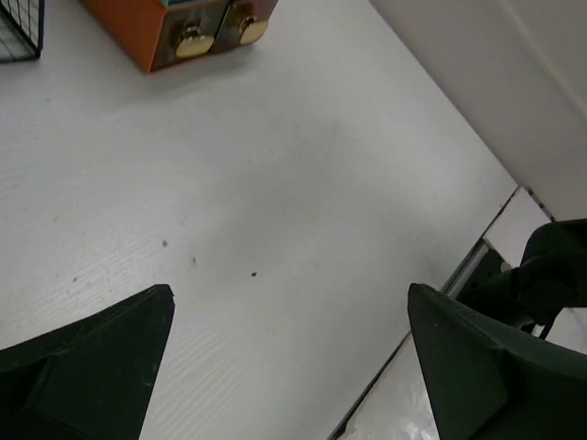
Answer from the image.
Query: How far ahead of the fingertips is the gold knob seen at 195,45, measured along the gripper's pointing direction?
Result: Roughly 12.0 inches ahead of the tips.
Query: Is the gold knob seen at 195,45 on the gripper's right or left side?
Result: Pretty sure it's left.
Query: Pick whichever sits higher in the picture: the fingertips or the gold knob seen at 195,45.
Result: The gold knob seen at 195,45 is higher in the picture.
